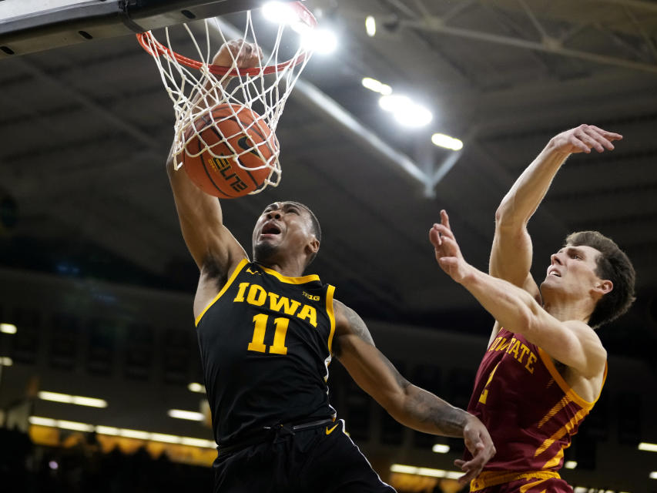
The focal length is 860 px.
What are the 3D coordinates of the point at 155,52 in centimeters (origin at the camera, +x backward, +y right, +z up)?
(-380, -77, 86)

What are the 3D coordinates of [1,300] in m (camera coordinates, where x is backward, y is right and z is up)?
(-12.11, -4.64, -0.77)

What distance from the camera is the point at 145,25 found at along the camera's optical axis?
3004 mm

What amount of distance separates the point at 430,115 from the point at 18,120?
17.9 ft

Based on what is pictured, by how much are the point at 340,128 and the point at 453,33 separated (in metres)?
1.90

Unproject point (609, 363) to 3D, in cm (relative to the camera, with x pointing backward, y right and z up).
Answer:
(-1248, 409, -171)

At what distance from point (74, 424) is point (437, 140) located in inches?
243

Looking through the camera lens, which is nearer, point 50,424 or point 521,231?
point 521,231

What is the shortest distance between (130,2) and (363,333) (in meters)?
1.65

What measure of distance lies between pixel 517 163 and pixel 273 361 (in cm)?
833

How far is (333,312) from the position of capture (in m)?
3.64

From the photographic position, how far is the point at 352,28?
30.3ft

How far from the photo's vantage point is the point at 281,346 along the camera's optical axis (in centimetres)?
337

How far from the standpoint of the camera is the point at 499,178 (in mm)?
11060

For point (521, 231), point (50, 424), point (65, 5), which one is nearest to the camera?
point (65, 5)

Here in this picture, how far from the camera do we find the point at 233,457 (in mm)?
3255

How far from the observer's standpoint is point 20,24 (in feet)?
10.2

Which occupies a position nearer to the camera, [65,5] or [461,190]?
[65,5]

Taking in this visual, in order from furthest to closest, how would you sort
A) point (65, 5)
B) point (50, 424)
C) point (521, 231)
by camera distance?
point (50, 424), point (521, 231), point (65, 5)

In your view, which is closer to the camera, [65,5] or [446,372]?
[65,5]

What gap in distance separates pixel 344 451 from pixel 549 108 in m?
7.53

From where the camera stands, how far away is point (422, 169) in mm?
11012

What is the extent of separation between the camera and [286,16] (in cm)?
372
